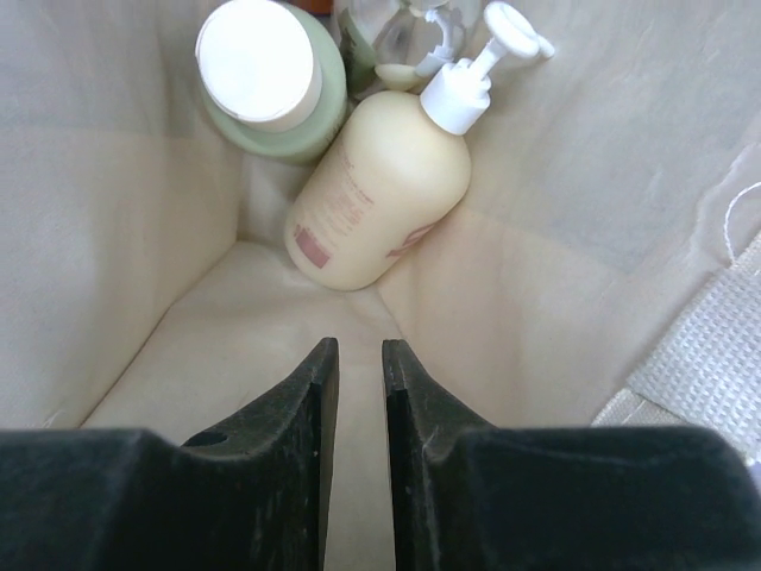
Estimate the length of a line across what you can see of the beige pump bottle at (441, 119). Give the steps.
Real size ≈ 18.6 cm
Edges: (297, 265), (532, 29)
Apparent size = √((532 - 297)² + (265 - 29)²) = 333 px
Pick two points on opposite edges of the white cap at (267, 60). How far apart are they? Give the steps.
Real size ≈ 4.6 cm
Edges: (207, 91), (308, 40)
Apparent size = √((308 - 207)² + (91 - 40)²) = 113 px
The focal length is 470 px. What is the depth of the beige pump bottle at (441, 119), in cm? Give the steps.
Depth = focal length × real size / apparent size = 470 × 18.6 / 333 = 26.3 cm
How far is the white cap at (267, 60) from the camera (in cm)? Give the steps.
Depth = focal length × real size / apparent size = 470 × 4.6 / 113 = 19.1 cm
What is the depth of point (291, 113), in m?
0.197
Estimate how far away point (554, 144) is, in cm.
21.4
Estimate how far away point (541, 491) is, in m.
0.032
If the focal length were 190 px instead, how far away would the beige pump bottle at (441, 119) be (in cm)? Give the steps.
Depth = focal length × real size / apparent size = 190 × 18.6 / 333 = 10.6 cm
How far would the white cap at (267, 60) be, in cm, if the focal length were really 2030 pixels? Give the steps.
Depth = focal length × real size / apparent size = 2030 × 4.6 / 113 = 82.6 cm
